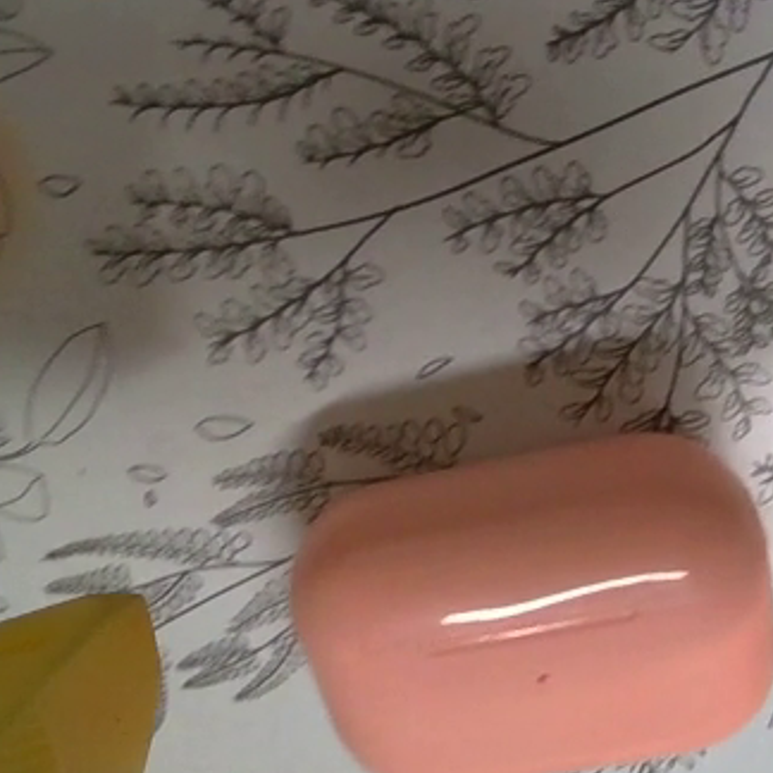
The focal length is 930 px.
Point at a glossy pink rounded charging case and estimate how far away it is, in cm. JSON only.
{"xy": [547, 611], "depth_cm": 10.7}
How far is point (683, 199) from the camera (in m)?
0.112
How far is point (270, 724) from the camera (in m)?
0.141
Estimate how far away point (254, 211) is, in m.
0.113
